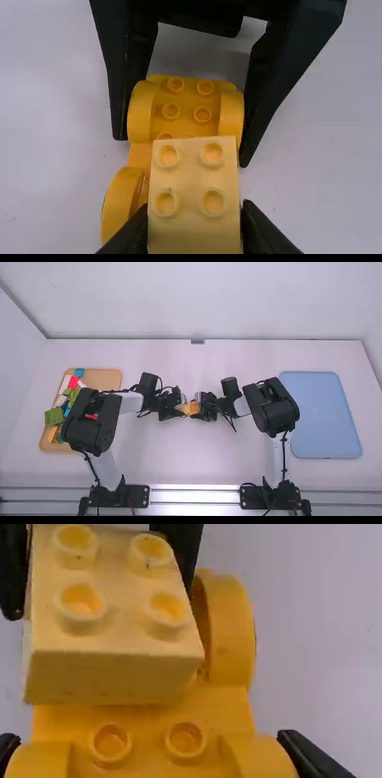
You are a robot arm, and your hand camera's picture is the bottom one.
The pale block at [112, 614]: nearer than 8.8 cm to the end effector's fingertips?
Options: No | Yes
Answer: Yes
